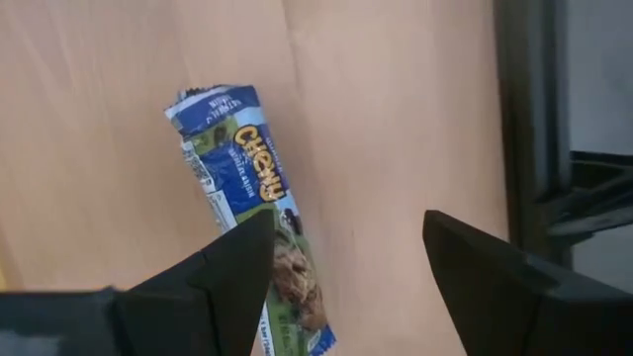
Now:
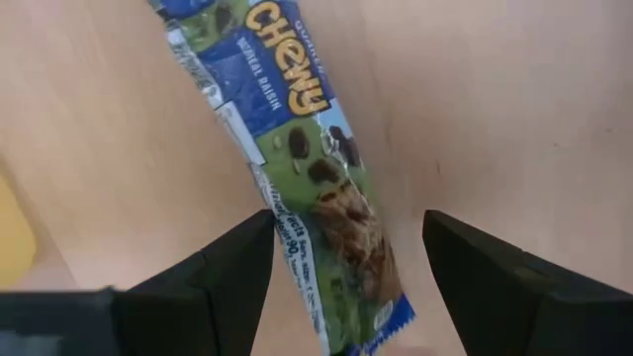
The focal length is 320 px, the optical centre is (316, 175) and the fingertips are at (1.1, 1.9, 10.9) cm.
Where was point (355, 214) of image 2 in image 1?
[297, 268]
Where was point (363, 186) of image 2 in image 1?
[303, 248]
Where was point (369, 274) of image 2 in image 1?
[306, 309]
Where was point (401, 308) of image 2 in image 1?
[325, 335]
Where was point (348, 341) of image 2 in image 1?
out of view
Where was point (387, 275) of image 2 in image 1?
[317, 310]
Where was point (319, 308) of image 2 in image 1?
[270, 337]
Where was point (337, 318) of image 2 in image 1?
[282, 344]
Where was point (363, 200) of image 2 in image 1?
[303, 257]
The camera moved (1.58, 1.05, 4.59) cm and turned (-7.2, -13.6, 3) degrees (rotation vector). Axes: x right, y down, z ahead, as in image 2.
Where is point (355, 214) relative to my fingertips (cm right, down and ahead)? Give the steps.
Same point in image 1: (297, 268)
Lens distortion: small
Without the rotation = (297, 268) rotated by (7.2, 13.6, -3) degrees = (377, 226)
Parallax in x = 377 - 355 = 22 px
Pixels from centre = 377 - 316 = 61 px
Depth = (focal length * move right - pixels from centre * move ahead) / parallax = (320 * 1.58 - 61 * 4.59) / 22 = (505.6 - 279.99) / 22 = 225.61 / 22 = 10.3 cm
Right of the camera = (x - centre x) * depth / focal length = (355 - 316) * 10.3 / 320 = 1.3 cm
Down from the camera = (y - centre y) * depth / focal length = (214 - 175) * 10.3 / 320 = 1.3 cm
From the fingertips = (right, down, depth) - fingertips = (1.3, 1.3, 10.3) - (1.1, 1.9, 10.9) = (0.2, -0.6, -0.6) cm
Between the fingers? yes
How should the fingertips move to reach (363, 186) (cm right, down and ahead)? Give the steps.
Same point in image 1: (303, 248)
Lens distortion: small
Without the rotation = (303, 248) rotated by (7.2, 13.6, -3) degrees = (382, 206)
Parallax in y = 206 - 186 = 20 px
Pixels from centre = 206 - 175 = 31 px
Depth = (focal length * move down - pixels from centre * move ahead) / parallax = (320 * 1.05 - 31 * 4.59) / 20 = (336 - 142.29) / 20 = 193.71 / 20 = 9.7 cm
Right of the camera = (x - centre x) * depth / focal length = (363 - 316) * 9.7 / 320 = 1.4 cm
Down from the camera = (y - centre y) * depth / focal length = (186 - 175) * 9.7 / 320 = 0.3 cm
From the fingertips = (right, down, depth) - fingertips = (1.4, 0.3, 9.7) - (1.1, 1.9, 10.9) = (0.3, -1.6, -1.2) cm
Between the fingers? no
